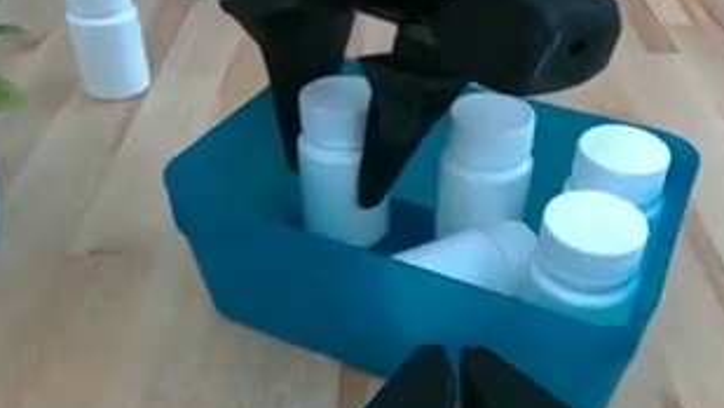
Considering only the image's vertical axis, the way the bottle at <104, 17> lies from the cap at <593, 235> is up.
To reach the cap at <593, 235>, the bottle would have to move horizontally in the image, toward the right.
Camera depth of the bottle relative to the teal basket at <322, 294>: farther.
Carrying the bottle to the teal basket at <322, 294> means a horizontal move to the right in the frame.
the on-screen vertical direction for getting the teal basket at <322, 294> to the bottle is up
Pushing the cap at <593, 235> to the bottle moves it, in depth from the camera, farther
